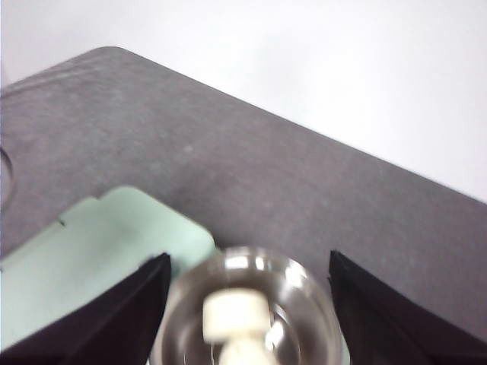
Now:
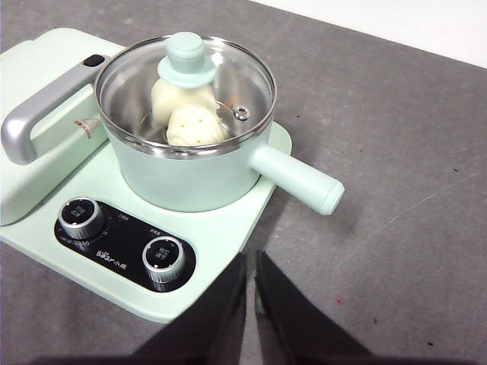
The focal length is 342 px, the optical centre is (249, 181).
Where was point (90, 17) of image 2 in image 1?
[154, 140]
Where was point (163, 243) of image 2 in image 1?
out of view
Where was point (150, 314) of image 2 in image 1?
out of view
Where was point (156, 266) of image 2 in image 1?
out of view
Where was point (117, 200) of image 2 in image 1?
out of view
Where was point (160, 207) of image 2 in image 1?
out of view
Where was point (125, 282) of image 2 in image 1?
out of view
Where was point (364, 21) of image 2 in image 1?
[430, 169]
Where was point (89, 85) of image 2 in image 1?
hidden
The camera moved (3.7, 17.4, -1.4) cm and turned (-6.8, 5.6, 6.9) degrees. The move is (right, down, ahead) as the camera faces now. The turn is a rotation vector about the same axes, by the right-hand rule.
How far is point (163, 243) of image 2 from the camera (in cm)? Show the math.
In image 1: out of view, so can't triangulate
Estimated depth: about 28.8 cm
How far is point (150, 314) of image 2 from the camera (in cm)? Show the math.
In image 1: out of view, so can't triangulate
Estimated depth: about 27.2 cm
